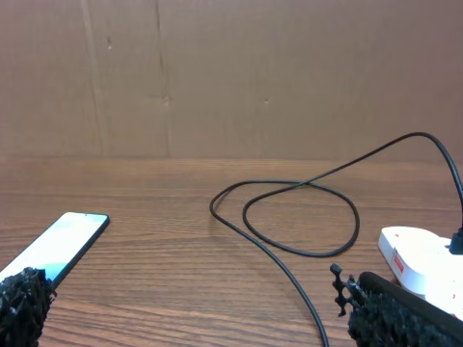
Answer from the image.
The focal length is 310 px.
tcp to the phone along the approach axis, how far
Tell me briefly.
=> Close to 9.7 inches.
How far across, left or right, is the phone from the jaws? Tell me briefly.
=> About 7.1 inches to the left, I think.
